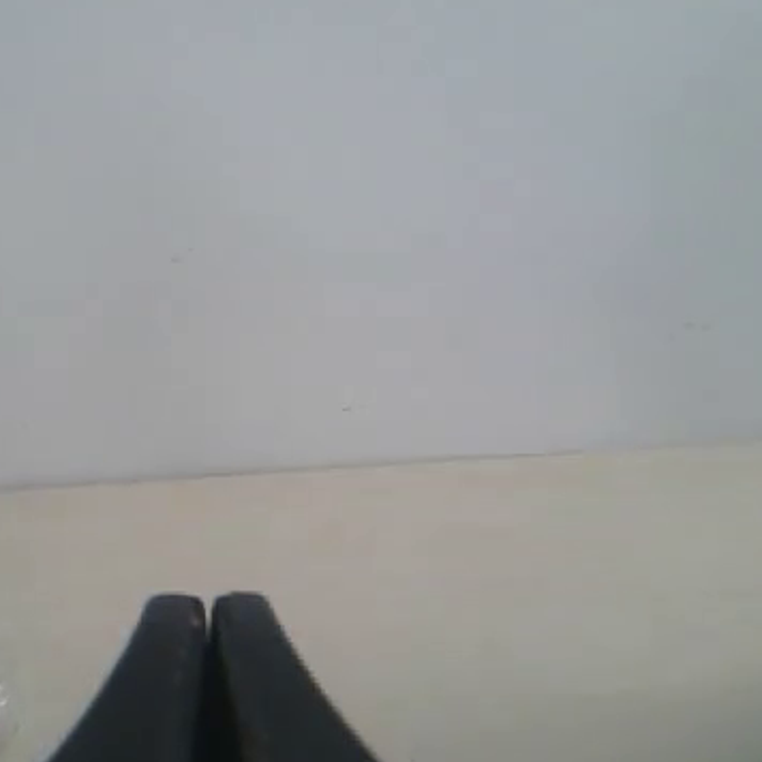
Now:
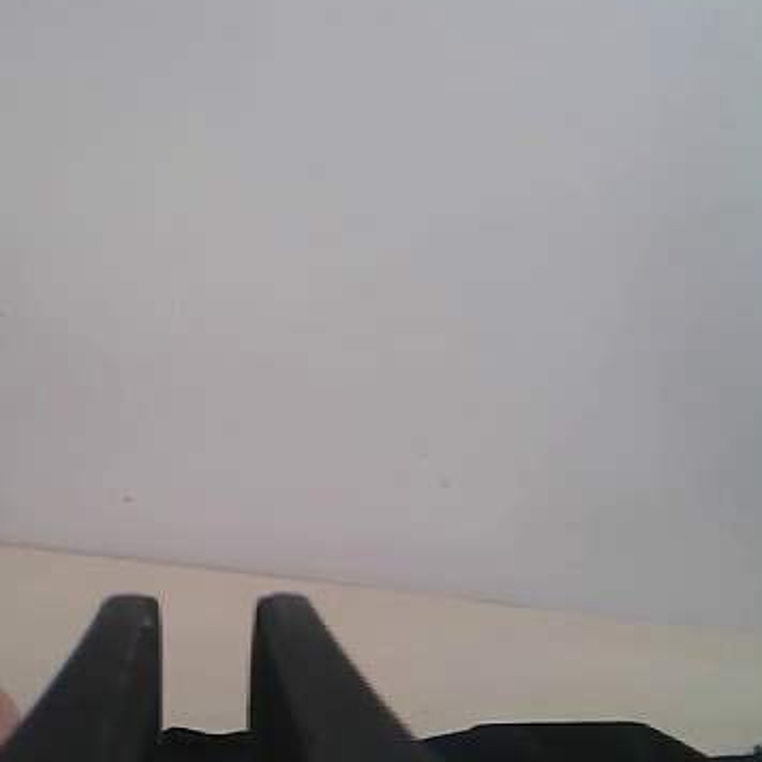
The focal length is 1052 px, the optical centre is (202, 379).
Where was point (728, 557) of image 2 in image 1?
out of view
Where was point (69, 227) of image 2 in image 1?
[226, 153]
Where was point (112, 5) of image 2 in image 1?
out of view
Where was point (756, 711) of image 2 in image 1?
out of view
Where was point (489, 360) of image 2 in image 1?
[718, 181]
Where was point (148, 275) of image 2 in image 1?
[318, 180]
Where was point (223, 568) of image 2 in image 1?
[462, 457]
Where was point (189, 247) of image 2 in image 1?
[354, 141]
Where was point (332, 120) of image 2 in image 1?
out of view
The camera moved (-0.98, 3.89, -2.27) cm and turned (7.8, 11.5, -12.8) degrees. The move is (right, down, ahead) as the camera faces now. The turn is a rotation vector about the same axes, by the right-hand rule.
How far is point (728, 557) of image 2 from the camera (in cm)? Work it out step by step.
Same point in image 1: out of view, so can't triangulate
Depth: about 68.8 cm
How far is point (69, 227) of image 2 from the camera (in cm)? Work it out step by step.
Same point in image 1: (226, 153)
Lens distortion: small
With the camera's turn undone = (226, 153) rotated by (-7.8, -11.5, 12.8) degrees = (50, 284)
Shift in y = 284 - 227 = 57 px
Pixels from centre = 284 - 379 = -95 px
Depth = (focal length * move down - pixels from centre * move ahead) / shift = (1052 * 3.89 - (-95) * (-2.27)) / 57 = (4092.28 - 215.65) / 57 = 3876.63 / 57 = 68.0 cm
